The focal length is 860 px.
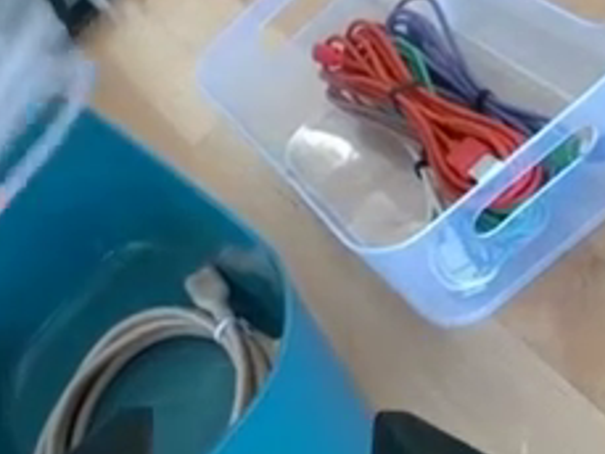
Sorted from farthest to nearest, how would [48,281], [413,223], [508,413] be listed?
1. [48,281]
2. [413,223]
3. [508,413]

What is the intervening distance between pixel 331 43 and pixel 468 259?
0.167 meters

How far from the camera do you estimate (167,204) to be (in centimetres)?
47.3

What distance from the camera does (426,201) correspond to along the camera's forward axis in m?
0.434

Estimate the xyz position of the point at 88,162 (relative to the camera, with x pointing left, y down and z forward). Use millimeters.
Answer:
(117, -35, 458)

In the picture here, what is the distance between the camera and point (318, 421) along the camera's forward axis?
1.033 feet

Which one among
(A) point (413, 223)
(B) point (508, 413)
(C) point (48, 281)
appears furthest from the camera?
(C) point (48, 281)

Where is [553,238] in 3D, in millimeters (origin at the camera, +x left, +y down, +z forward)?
(-104, 6, 379)

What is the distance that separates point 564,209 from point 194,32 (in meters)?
0.356

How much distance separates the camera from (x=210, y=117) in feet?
1.867

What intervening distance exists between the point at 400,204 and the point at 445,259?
0.102m

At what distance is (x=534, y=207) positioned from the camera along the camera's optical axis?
357mm

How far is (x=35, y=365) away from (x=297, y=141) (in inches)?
8.16

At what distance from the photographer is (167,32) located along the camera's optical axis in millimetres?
656

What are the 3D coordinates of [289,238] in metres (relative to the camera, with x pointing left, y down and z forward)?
(0.009, 0.007, 0.473)

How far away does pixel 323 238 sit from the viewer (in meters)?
0.460

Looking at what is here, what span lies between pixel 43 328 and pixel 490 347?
271 millimetres

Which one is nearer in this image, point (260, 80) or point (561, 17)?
point (561, 17)

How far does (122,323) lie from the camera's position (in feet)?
1.484

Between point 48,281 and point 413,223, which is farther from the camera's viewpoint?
point 48,281

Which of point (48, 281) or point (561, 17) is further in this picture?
point (48, 281)

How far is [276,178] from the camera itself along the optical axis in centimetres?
50.5

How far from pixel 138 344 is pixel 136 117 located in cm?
21.6
